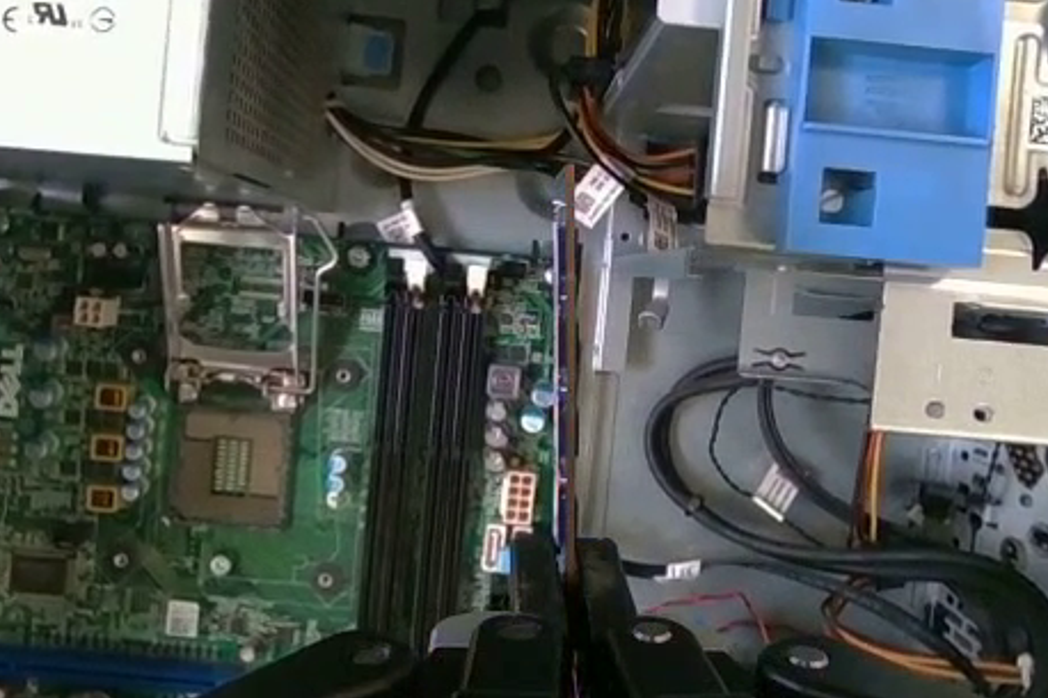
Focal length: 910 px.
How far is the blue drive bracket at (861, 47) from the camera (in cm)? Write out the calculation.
Actual size ≈ 4.2 cm
Edges: (775, 40), (996, 59)
Apparent size = sqrt((996 - 775)^2 + (59 - 40)^2) = 222 px
Distance from the camera = focal length * actual size / apparent size = 910 * 4.2 / 222 = 17.2 cm
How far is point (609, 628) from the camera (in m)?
0.121
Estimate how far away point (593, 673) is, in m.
0.120
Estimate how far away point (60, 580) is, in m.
0.327
